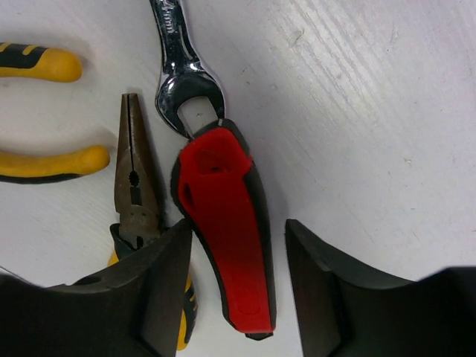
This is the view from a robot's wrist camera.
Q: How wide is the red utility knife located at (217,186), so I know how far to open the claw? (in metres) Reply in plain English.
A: The span of the red utility knife located at (217,186) from edge to edge is 0.033 m.
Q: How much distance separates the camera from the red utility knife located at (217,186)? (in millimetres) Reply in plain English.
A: The distance from the camera to the red utility knife located at (217,186) is 115 mm.
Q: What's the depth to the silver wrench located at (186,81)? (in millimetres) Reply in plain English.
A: From the viewpoint of this photo, the silver wrench located at (186,81) is 115 mm away.
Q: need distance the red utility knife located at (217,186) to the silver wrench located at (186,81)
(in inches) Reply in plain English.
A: Going straight from the red utility knife located at (217,186) to the silver wrench located at (186,81) covers 1.7 in.
